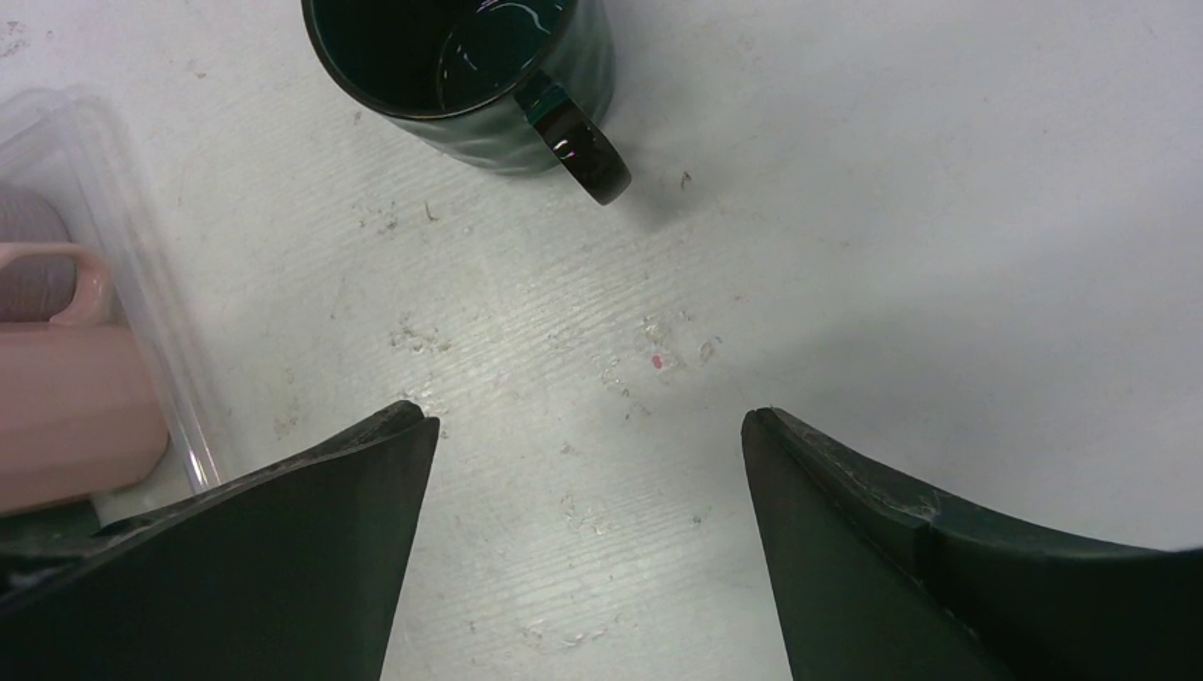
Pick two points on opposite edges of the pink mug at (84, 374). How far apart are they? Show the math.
True size ≈ 11.1 cm
Edges: (84, 247), (84, 494)
Apparent size = 494 - 247 = 247 px
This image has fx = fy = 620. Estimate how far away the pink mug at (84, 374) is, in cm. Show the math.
Distance from the camera = focal length * true size / apparent size = 620 * 11.1 / 247 = 27.9 cm
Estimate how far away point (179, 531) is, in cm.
6.9
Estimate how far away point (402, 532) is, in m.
0.129
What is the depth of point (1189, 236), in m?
0.218
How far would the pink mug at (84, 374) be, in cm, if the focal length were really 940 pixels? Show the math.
Distance from the camera = focal length * true size / apparent size = 940 * 11.1 / 247 = 42.2 cm
